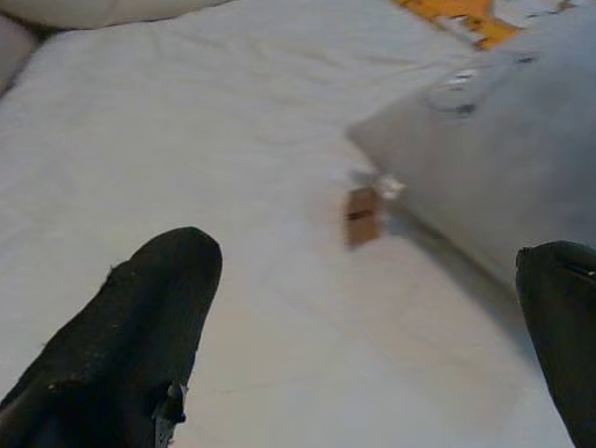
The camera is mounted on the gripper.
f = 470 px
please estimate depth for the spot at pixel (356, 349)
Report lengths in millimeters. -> 326 millimeters
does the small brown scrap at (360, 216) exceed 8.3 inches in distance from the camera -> yes
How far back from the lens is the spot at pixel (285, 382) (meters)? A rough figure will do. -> 0.32 meters
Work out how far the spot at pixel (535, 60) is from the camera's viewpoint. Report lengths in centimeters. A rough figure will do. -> 31 centimeters
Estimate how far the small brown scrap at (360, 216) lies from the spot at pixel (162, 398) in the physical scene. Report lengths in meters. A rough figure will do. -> 0.33 meters
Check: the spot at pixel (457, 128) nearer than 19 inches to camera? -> yes
